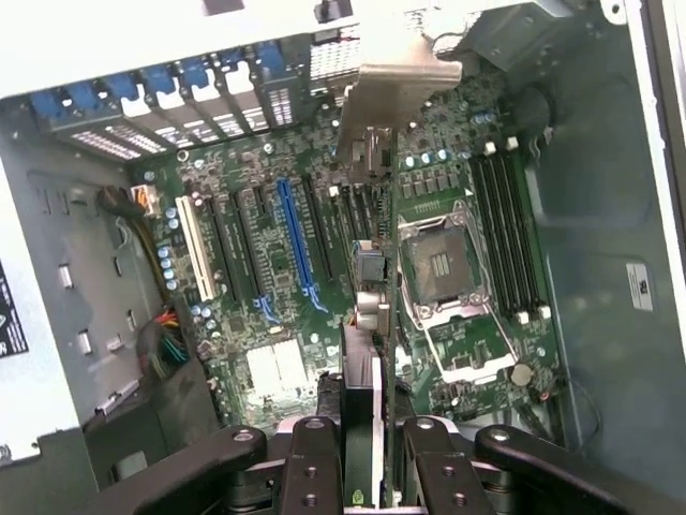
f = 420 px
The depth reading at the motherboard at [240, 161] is 0.352 m.
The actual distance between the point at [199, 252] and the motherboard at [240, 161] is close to 0.083 m.
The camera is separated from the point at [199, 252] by 0.339 m.
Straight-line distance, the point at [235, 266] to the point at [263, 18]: 0.203 m.
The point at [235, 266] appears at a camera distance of 0.356 m.
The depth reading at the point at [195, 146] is 0.346 m.
